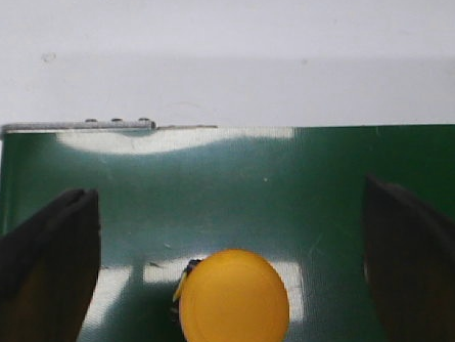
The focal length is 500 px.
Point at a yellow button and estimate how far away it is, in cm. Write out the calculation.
Location: (234, 297)
Edge pixels: (182, 327), (285, 293)
Apparent size = √((285 − 182)² + (327 − 293)²) = 108 px
Real size ≈ 3.5 cm
Distance from the camera = focal length × real size / apparent size = 500 × 3.5 / 108 = 16.2 cm
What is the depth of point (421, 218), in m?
0.095
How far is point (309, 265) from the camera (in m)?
0.251
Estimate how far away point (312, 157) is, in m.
0.269
